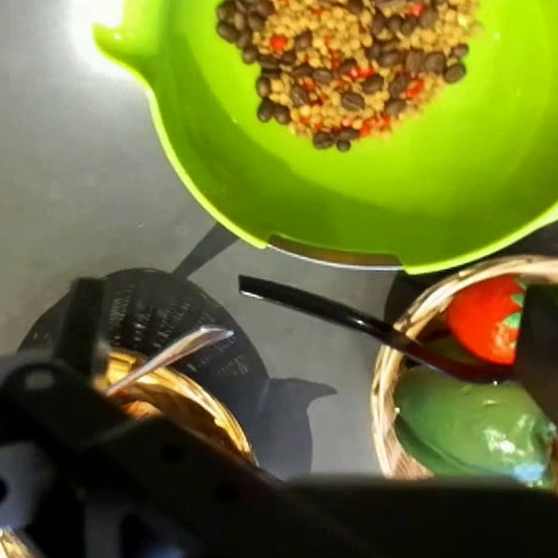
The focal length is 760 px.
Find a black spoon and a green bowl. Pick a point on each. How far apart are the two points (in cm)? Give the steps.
Black spoon: at (271, 290), depth ≈ 38.0 cm
Green bowl: at (413, 202), depth ≈ 36.5 cm
Offset across the image ≈ 7.9 cm
Depth offset = 38.0 − 36.5 = 1.5 cm
Straight-line distance = √(offset across the image² + depth offset²) = √(7.9² + 1.5²) = 8.0 cm
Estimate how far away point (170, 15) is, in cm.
31.9
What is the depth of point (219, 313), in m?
0.461
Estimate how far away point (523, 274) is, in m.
0.369
